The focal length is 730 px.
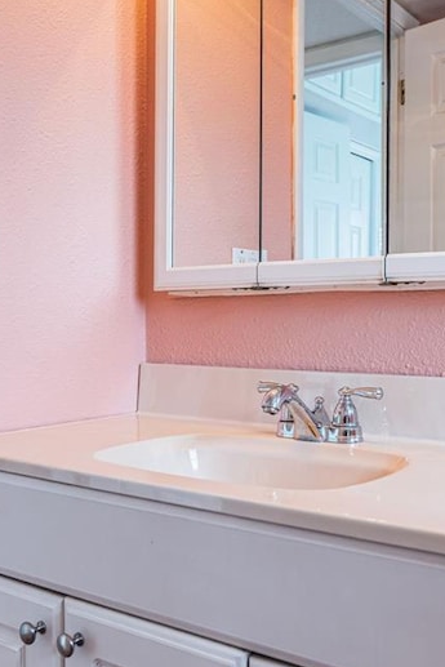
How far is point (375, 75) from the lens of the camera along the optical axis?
3.96 feet

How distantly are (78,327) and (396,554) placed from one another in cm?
89

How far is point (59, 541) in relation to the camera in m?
1.02

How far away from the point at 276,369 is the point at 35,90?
68cm

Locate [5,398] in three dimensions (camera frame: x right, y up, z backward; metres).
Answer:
(-0.38, -0.11, -1.32)

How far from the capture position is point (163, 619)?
2.97 ft

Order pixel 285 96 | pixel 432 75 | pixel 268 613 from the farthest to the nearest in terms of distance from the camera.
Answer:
1. pixel 285 96
2. pixel 432 75
3. pixel 268 613

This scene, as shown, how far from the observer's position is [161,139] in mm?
1511

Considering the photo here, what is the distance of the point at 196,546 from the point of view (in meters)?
0.86

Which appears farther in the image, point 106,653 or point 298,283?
point 298,283

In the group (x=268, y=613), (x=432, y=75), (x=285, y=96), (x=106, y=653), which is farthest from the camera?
(x=285, y=96)

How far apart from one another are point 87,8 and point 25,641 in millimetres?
1137

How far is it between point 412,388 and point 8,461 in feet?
2.07

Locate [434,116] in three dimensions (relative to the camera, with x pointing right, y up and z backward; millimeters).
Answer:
(341, 350, -1139)

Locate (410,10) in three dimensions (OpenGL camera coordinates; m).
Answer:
(0.31, 0.53, -1.16)

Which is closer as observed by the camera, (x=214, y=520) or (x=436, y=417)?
(x=214, y=520)

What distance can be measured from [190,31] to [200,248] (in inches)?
17.7

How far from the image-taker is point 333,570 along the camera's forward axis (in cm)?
75

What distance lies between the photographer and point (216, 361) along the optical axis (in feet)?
4.78

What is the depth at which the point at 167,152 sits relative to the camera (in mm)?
1510

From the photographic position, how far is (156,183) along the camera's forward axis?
1526mm

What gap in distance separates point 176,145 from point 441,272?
2.18 ft

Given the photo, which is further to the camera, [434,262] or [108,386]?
[108,386]
